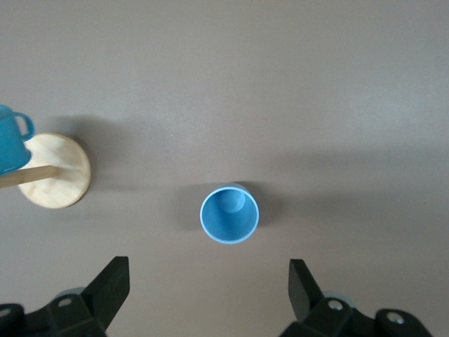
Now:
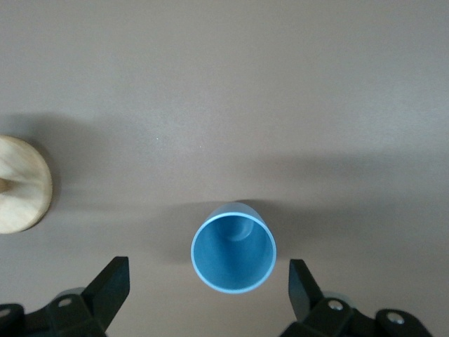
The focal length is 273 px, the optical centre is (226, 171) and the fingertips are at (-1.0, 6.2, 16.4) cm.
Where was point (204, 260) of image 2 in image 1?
[208, 221]
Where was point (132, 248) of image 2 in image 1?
[152, 219]
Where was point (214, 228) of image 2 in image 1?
[215, 201]
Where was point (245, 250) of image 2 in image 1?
[239, 219]
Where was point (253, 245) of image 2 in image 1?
[245, 214]
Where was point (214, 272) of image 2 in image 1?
[216, 230]
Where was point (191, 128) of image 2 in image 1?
[197, 126]
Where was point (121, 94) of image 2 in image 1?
[143, 100]
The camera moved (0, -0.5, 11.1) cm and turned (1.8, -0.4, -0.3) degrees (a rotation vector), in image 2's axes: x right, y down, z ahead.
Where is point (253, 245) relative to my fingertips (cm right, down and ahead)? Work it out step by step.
In image 1: (245, 214)
Lens distortion: small
With the camera's turn undone = (245, 214) rotated by (-1.8, 0.4, 0.3) degrees = (247, 223)
Parallax in y = 223 - 245 = -22 px
Pixels from centre = 223 - 171 = 52 px
Depth = (focal length * move down - pixels from centre * move ahead) / parallax = (273 * (-0.5) - 52 * 11.1) / (-22) = (-136.5 - 577.2) / (-22) = -713.7 / (-22) = 32.4 cm
Right of the camera = (x - centre x) * depth / focal length = (253 - 226) * 32.4 / 273 = 3.2 cm
Down from the camera = (y - centre y) * depth / focal length = (245 - 171) * 32.4 / 273 = 8.8 cm
From the fingertips = (right, down, depth) - fingertips = (3.2, 8.8, 32.4) - (-1.0, 6.2, 16.4) = (4.2, 2.6, 16.0) cm
Between the fingers? no
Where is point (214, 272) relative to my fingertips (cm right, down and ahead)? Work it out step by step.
In image 1: (216, 230)
Lens distortion: small
With the camera's turn undone = (216, 230) rotated by (-1.8, 0.4, 0.3) degrees = (218, 239)
Parallax in y = 239 - 272 = -33 px
Pixels from centre = 239 - 171 = 68 px
Depth = (focal length * move down - pixels from centre * move ahead) / parallax = (273 * (-0.5) - 68 * 11.1) / (-33) = (-136.5 - 754.8) / (-33) = -891.3 / (-33) = 27.0 cm
Right of the camera = (x - centre x) * depth / focal length = (214 - 226) * 27.0 / 273 = -1.2 cm
Down from the camera = (y - centre y) * depth / focal length = (272 - 171) * 27.0 / 273 = 10.0 cm
From the fingertips = (right, down, depth) - fingertips = (-1.2, 10.0, 27.0) - (-1.0, 6.2, 16.4) = (-0.2, 3.8, 10.6) cm
Between the fingers? no
